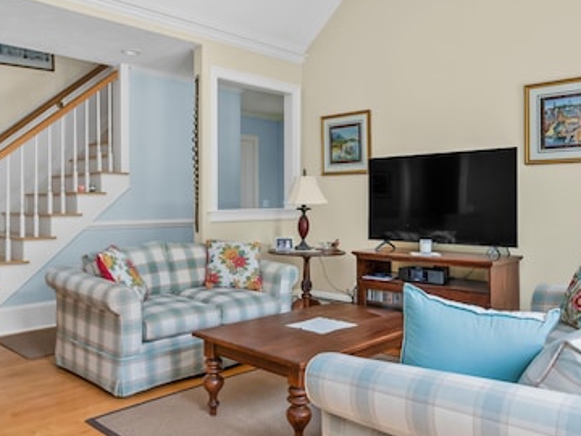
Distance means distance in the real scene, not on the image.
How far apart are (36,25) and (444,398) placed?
4.00 meters

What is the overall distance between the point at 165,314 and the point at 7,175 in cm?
283

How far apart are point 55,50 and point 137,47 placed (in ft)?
2.47

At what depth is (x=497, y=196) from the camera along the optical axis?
4.20 metres

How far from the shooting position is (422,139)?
4.84 metres

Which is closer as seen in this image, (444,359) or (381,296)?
(444,359)

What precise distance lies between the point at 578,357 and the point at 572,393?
0.28 ft

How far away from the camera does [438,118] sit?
15.5 feet

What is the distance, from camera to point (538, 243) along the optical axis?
14.0ft

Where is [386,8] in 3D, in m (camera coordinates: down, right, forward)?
(-1.94, 0.88, 5.03)

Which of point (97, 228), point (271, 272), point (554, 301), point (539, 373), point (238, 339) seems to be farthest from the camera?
point (97, 228)

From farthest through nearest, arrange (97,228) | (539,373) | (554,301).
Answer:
(97,228), (554,301), (539,373)

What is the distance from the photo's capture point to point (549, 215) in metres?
4.19

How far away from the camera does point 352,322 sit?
3119 mm

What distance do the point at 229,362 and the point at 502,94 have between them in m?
2.93

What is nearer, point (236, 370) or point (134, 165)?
point (236, 370)

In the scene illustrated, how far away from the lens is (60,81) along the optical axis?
19.5 feet

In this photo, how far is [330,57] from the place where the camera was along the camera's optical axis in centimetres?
551

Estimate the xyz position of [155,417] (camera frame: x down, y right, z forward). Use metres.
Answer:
(1.02, -0.70, 2.81)

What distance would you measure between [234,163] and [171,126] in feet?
3.66

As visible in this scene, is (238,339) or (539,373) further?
(238,339)

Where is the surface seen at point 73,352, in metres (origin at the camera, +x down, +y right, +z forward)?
(0.85, -1.38, 3.43)

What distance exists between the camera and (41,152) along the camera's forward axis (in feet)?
18.9
